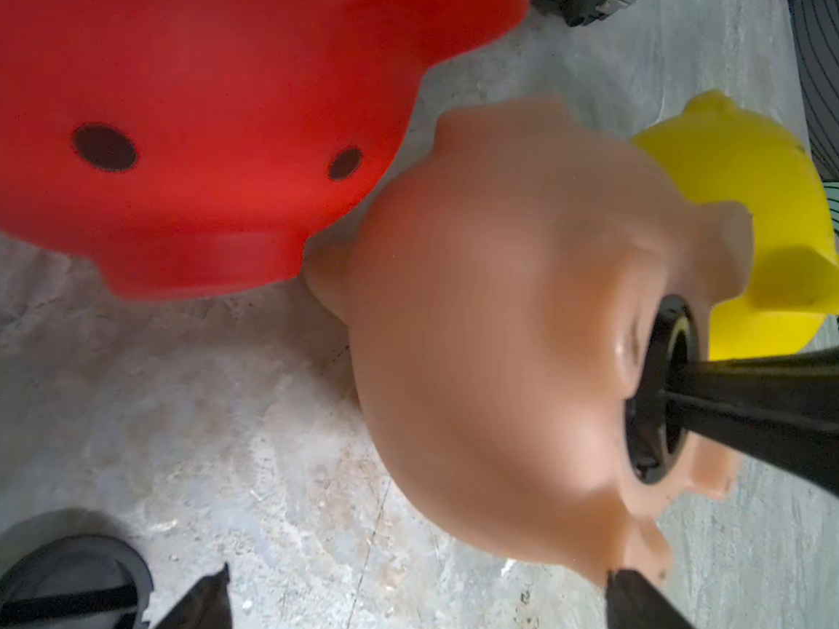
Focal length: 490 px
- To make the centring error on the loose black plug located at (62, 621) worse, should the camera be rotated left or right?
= right
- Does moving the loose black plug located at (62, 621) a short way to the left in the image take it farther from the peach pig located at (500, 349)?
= yes
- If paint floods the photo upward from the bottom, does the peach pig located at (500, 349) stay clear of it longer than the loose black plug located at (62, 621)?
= yes
